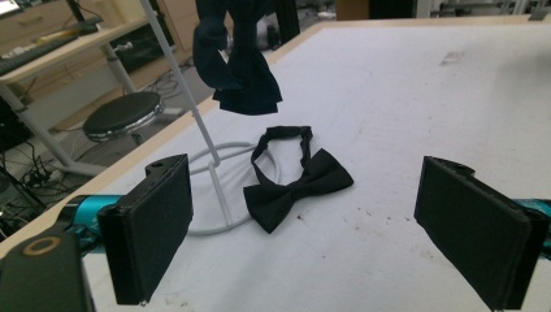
Pixel (x=321, y=207) sits 26 centimetres from the camera.
When pixel (x=29, y=199) and pixel (x=146, y=109) are compared by camera distance, the farther is pixel (x=29, y=199).
The camera sees pixel (x=142, y=96) at a depth of 119 centimetres.
Pixel (x=281, y=139) lies at roughly 35 centimetres from the camera.
Measured point to point, pixel (x=144, y=199) and pixel (x=146, y=109) are 113 centimetres apart.
The distance from the camera to pixel (x=144, y=199) comes out to 7 centimetres.
The z-distance from the camera to pixel (x=252, y=173) is 31 centimetres.
